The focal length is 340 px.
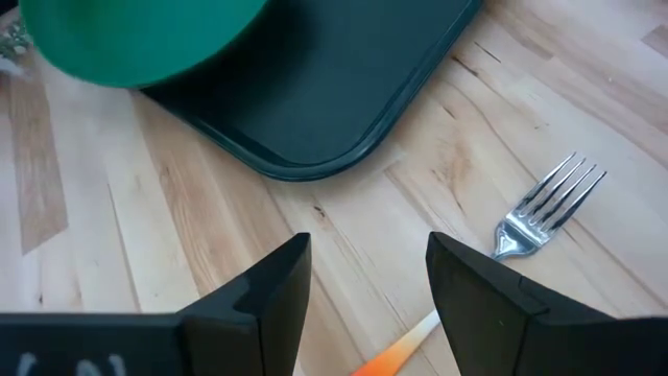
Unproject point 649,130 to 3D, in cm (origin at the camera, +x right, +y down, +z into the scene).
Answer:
(20.8, -3.9, 22.2)

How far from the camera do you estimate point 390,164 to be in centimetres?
25.6

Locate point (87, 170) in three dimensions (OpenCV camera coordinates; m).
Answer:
(-0.250, -0.018, 0.334)

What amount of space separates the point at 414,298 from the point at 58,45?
0.40 metres

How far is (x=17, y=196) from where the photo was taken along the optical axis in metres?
0.34

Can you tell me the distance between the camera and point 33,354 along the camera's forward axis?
35 mm

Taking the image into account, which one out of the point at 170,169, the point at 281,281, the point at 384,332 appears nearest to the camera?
the point at 281,281

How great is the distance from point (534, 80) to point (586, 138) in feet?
0.20

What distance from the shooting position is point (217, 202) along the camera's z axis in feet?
0.92

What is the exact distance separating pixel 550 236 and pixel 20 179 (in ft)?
1.59

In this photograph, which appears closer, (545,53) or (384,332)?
(384,332)

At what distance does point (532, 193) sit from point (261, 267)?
0.670ft

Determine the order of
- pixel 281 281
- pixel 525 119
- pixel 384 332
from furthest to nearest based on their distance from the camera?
pixel 525 119 → pixel 384 332 → pixel 281 281

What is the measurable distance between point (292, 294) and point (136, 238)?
0.26m

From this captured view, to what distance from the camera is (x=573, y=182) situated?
0.715ft

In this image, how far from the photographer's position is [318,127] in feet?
0.93

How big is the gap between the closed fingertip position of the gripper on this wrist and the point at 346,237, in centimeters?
13.0

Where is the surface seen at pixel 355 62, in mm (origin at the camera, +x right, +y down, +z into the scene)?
(17, -116, 310)

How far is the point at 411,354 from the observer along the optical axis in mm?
194

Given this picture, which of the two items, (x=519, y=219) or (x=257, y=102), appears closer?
(x=519, y=219)

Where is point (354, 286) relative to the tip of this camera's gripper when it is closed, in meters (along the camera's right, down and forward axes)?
(0.001, 0.045, 0.111)

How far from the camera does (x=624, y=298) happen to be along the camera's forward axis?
18.2 cm

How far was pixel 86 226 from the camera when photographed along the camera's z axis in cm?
30.0

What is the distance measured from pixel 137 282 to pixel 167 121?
16.2cm

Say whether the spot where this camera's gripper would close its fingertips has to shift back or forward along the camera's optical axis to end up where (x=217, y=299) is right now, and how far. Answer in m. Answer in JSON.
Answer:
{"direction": "back", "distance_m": 0.045}

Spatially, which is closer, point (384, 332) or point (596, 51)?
point (384, 332)

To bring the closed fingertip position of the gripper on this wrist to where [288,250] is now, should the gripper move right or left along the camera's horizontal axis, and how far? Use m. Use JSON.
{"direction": "left", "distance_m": 0.023}
